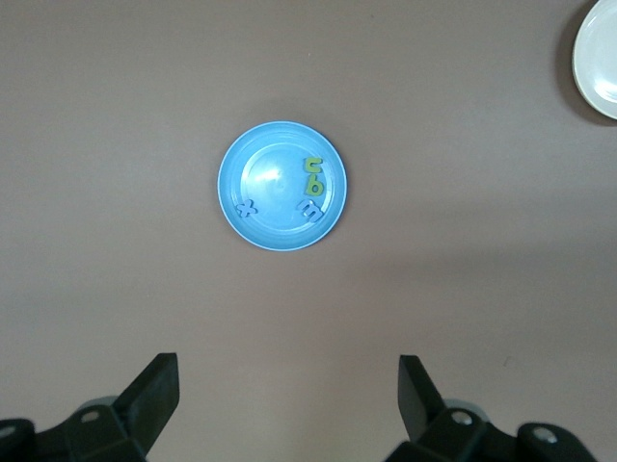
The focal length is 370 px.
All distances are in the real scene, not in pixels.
The point at (594, 349) from the point at (598, 406), distance? Reply in plain English.
~10 centimeters

Could you estimate how far the blue plate is from the camera? Reply in plain English.
That's 59 centimeters.

From the viewpoint of this shot, is the point at (188, 388) under 100 centimeters away?
yes

